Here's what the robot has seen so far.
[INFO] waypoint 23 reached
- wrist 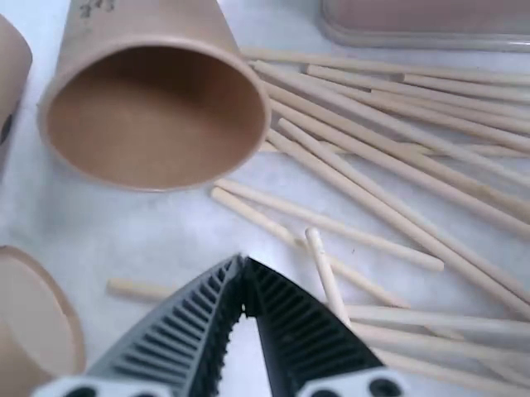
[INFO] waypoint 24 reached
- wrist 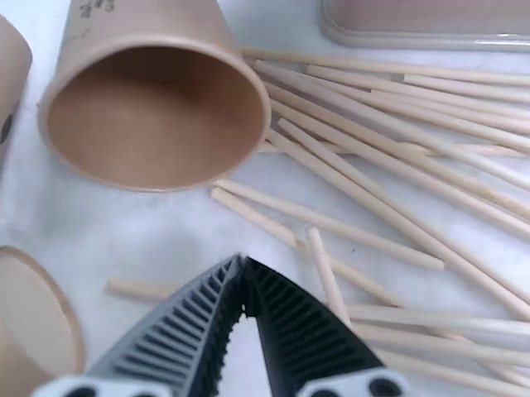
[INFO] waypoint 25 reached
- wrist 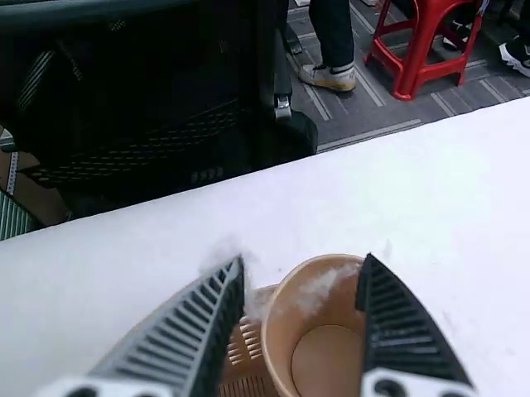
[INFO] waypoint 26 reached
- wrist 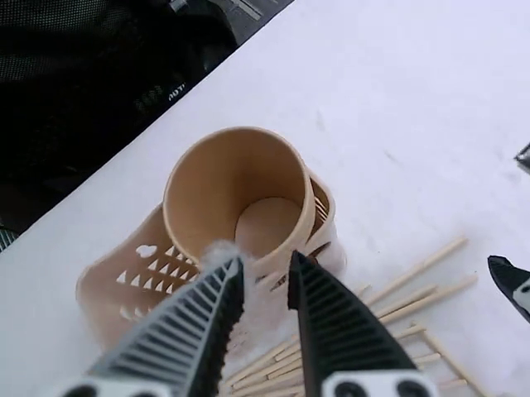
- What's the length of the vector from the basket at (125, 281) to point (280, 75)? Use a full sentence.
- The actual distance between the basket at (125, 281) and point (280, 75) is close to 24.3 cm.
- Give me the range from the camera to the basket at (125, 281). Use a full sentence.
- The basket at (125, 281) lies at roughly 24.9 cm from the camera.
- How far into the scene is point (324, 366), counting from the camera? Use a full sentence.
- The camera is separated from point (324, 366) by 8.7 cm.
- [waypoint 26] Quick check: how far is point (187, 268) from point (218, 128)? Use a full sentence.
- The segment joining point (187, 268) and point (218, 128) has a length of 15.6 cm.
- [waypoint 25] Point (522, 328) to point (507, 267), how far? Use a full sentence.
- Taking depth into account, point (522, 328) and point (507, 267) are 5.3 cm apart.
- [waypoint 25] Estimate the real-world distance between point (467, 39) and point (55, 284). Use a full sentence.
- Taking depth into account, point (467, 39) and point (55, 284) are 145.8 cm apart.
